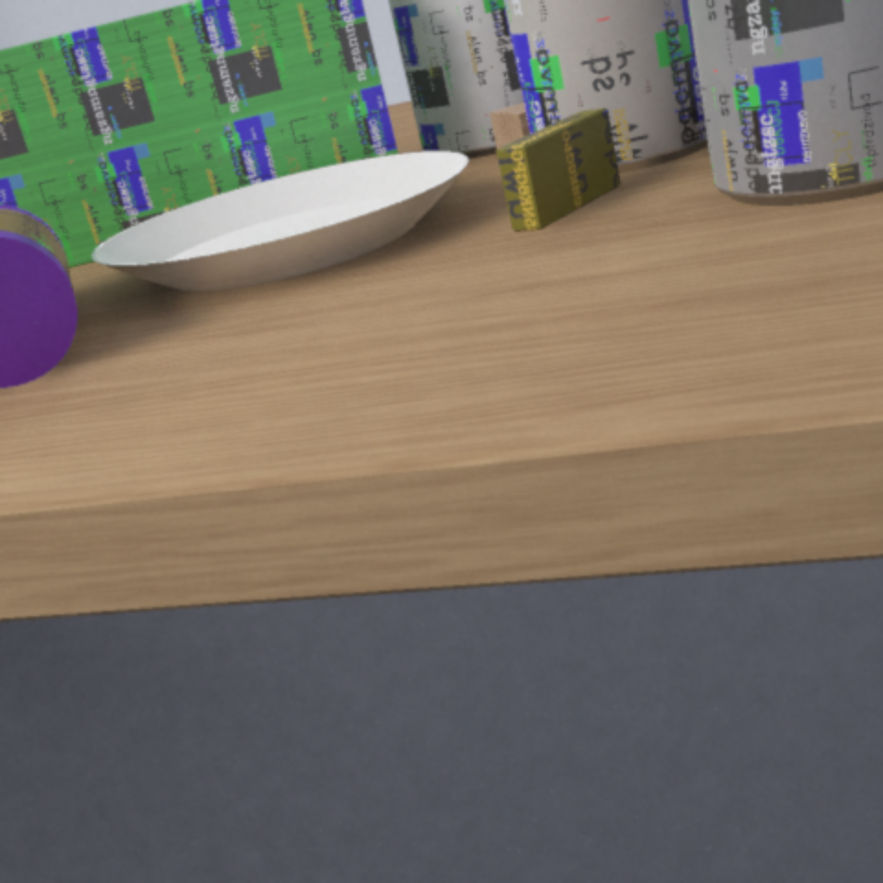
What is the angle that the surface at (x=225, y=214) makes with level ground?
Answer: approximately 36°
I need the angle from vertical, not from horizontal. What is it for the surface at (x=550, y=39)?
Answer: approximately 0°
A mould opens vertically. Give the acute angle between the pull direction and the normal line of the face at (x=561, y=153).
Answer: approximately 90°
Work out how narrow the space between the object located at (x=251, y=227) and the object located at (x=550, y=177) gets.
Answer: approximately 2.8 cm
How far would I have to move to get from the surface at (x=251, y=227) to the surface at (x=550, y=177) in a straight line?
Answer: approximately 15.7 cm
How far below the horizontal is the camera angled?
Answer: approximately 21°
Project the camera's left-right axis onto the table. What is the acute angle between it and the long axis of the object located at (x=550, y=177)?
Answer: approximately 53°
